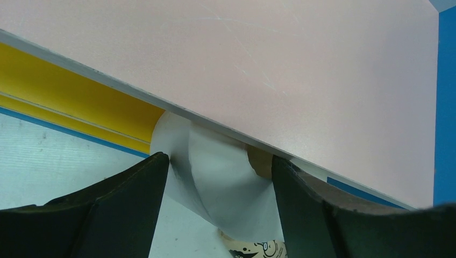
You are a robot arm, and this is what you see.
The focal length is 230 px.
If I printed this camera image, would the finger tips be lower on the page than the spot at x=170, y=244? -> No.
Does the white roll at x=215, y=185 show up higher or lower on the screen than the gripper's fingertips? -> Lower.
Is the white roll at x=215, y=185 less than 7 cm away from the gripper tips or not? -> Yes.
